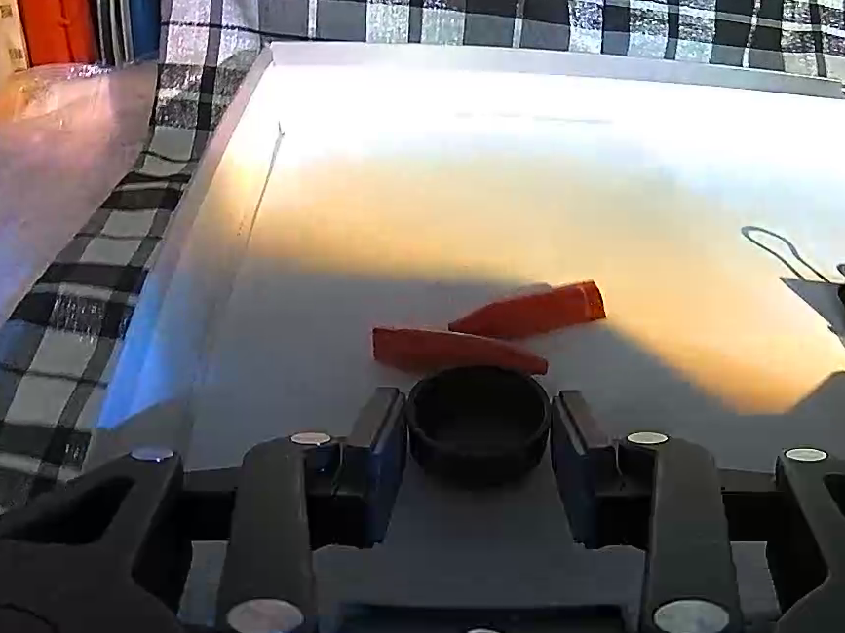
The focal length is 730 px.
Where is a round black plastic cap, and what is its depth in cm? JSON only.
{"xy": [478, 416], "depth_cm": 16.9}
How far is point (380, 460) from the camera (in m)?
0.105
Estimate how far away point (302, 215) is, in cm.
23.6
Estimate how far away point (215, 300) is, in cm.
19.4
